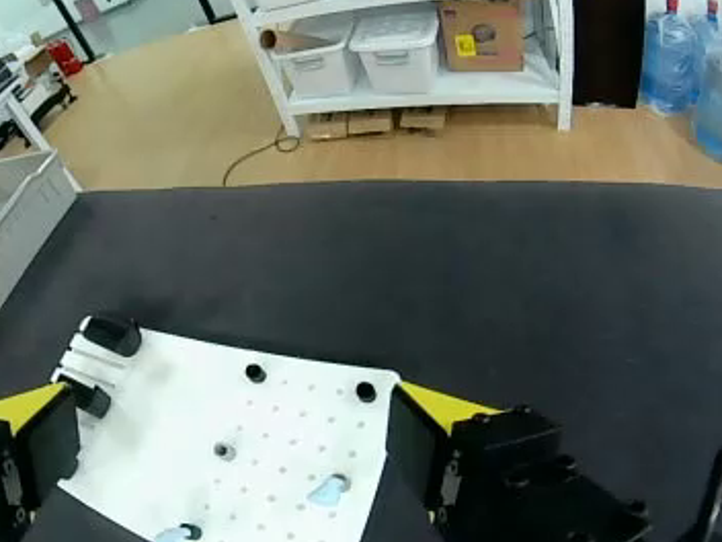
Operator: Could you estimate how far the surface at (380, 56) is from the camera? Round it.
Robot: about 140 cm
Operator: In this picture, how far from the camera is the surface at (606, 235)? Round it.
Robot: about 32 cm
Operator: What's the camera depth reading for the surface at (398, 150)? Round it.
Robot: about 160 cm
